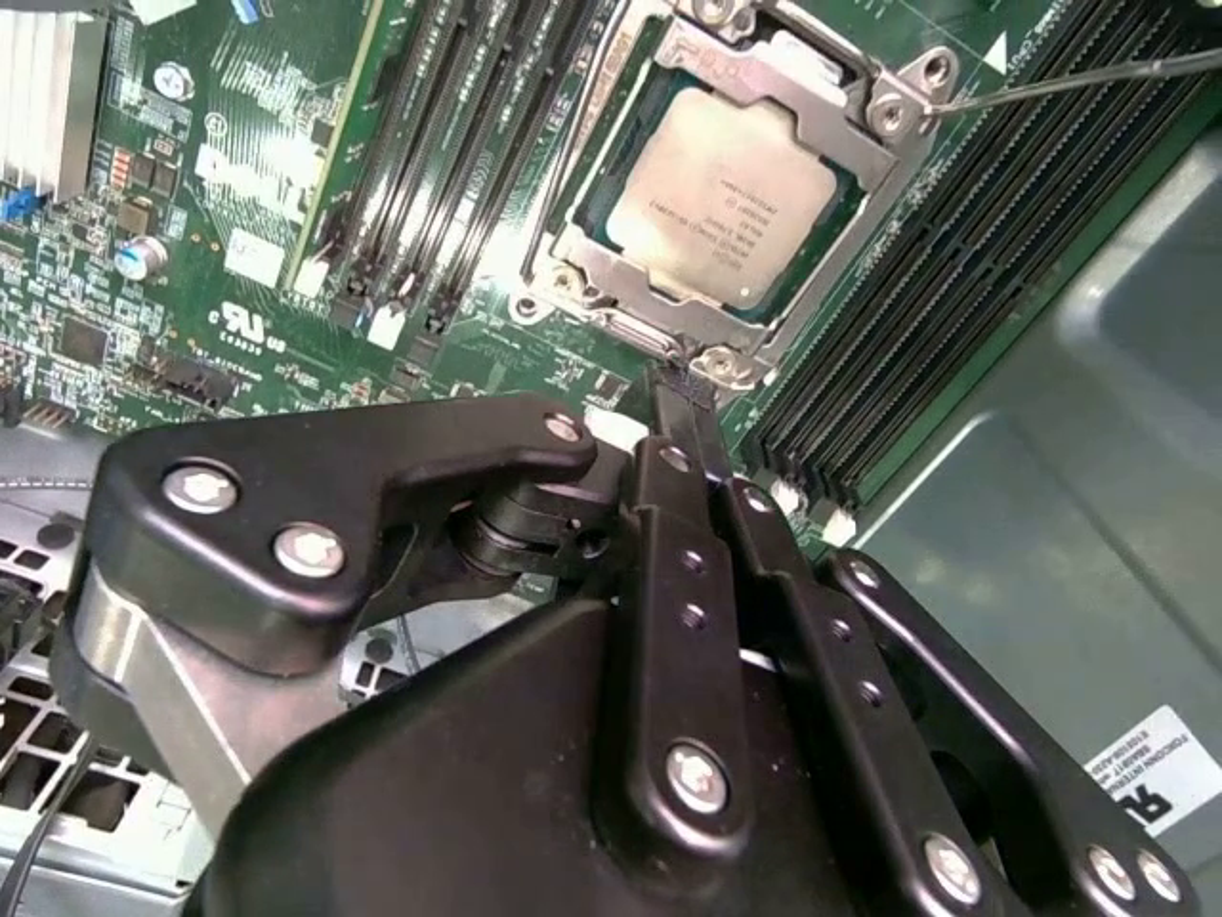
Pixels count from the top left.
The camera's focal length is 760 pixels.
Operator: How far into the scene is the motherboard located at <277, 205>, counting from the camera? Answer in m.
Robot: 0.183m
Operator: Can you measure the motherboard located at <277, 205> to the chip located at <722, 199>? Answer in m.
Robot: 0.107m
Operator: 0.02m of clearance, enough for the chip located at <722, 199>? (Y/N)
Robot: N
